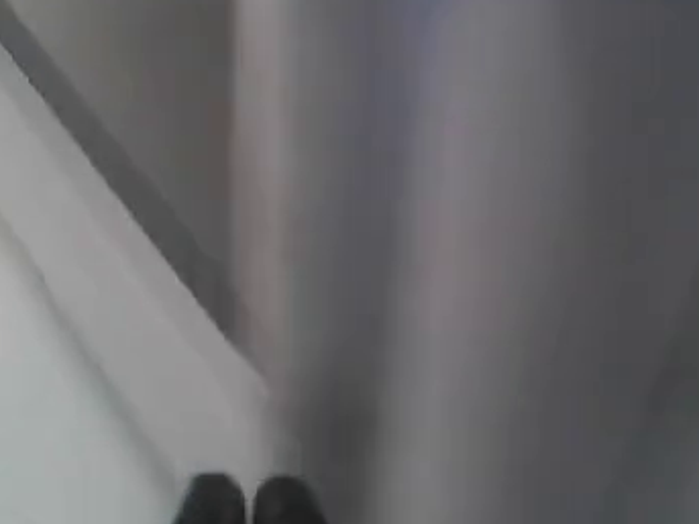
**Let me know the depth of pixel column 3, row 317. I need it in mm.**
About 318 millimetres

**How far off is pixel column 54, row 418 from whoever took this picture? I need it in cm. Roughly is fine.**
About 29 centimetres

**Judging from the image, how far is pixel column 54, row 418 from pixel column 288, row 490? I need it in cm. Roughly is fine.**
About 20 centimetres

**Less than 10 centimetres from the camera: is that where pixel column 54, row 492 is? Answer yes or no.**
No

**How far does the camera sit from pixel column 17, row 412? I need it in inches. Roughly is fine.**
About 11 inches

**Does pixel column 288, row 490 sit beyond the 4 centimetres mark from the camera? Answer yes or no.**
Yes

